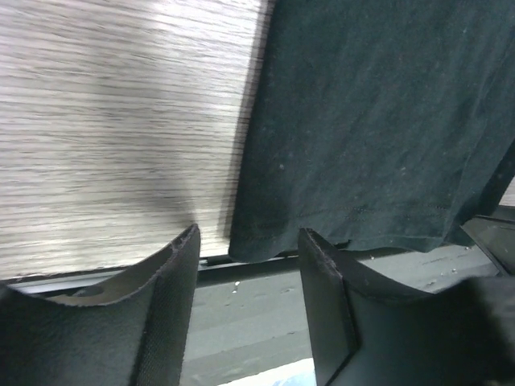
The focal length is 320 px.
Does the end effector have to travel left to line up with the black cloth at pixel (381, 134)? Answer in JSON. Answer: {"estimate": false}
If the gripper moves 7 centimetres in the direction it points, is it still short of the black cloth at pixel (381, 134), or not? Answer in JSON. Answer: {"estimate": false}
